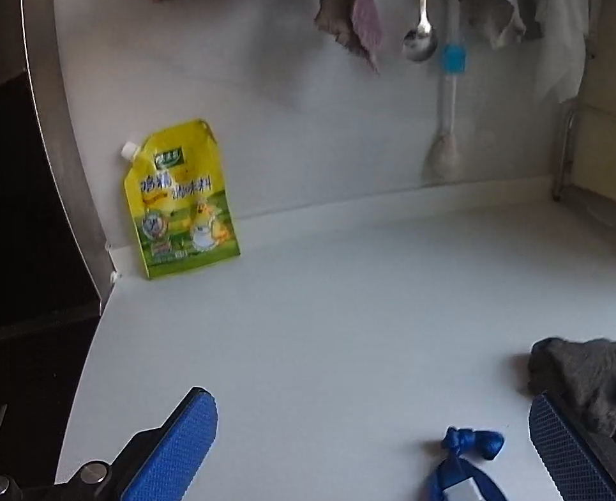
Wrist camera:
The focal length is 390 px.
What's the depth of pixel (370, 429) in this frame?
Approximately 256 mm
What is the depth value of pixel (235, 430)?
Approximately 272 mm
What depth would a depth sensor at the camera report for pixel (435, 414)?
Approximately 257 mm
